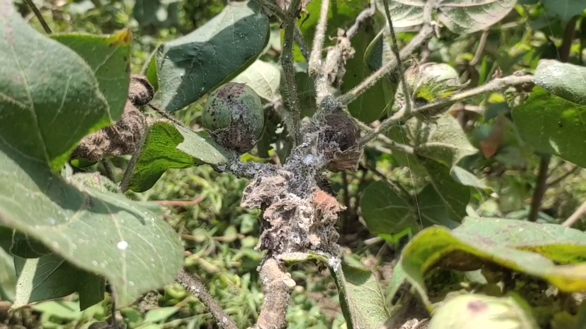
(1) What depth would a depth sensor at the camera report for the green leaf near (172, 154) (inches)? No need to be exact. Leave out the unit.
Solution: 15
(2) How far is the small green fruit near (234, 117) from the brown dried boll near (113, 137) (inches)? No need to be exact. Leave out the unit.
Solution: 3
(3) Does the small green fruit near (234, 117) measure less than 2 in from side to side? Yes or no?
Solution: Yes.
